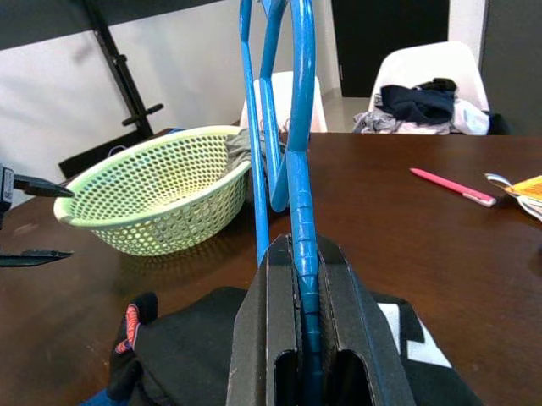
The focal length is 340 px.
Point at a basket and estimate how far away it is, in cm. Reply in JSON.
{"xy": [157, 198], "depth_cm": 61.2}
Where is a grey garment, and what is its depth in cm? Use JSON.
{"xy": [238, 143], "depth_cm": 46.1}
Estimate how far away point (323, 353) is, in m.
0.072
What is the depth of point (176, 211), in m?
0.390
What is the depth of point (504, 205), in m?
0.404
